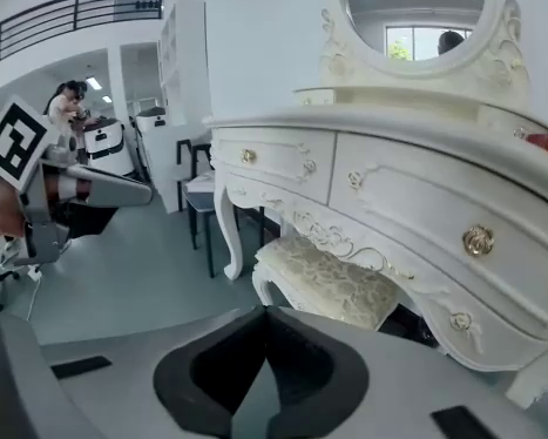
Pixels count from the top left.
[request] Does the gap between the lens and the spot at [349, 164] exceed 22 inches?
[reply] Nope.
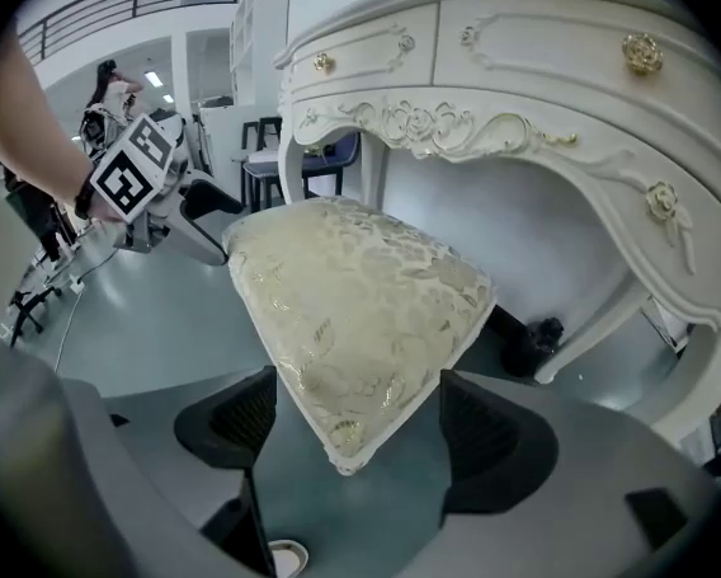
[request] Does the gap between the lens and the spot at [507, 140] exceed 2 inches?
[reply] Yep.
